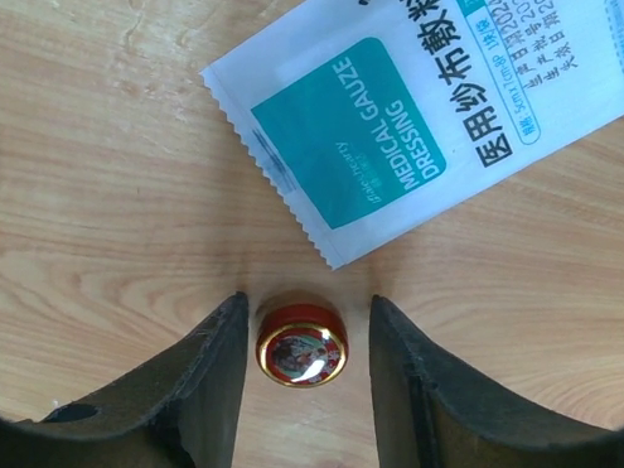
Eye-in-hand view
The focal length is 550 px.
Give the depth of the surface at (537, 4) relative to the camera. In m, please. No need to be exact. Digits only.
0.11

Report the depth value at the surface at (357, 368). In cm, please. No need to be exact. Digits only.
16

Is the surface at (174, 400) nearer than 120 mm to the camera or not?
yes

